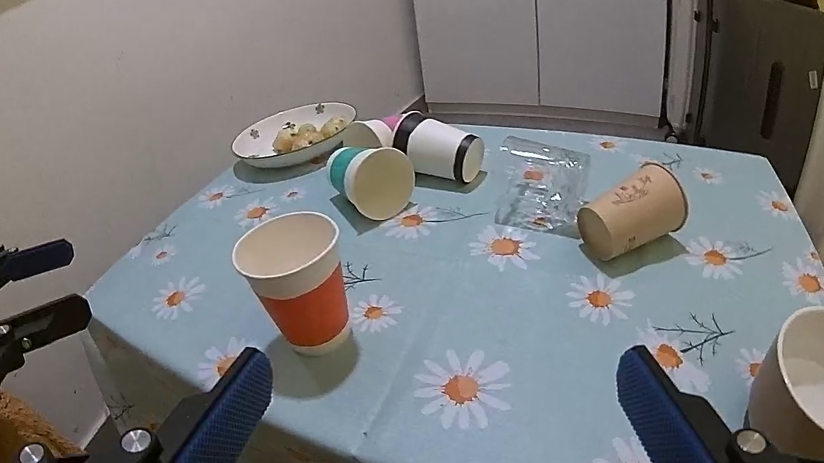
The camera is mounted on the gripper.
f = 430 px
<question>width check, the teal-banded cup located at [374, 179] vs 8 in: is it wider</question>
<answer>no</answer>
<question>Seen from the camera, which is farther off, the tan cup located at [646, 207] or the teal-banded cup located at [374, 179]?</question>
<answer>the teal-banded cup</answer>
